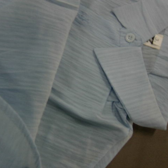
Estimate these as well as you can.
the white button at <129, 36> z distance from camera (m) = 0.213
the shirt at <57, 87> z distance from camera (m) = 0.182
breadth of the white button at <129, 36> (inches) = 0.5
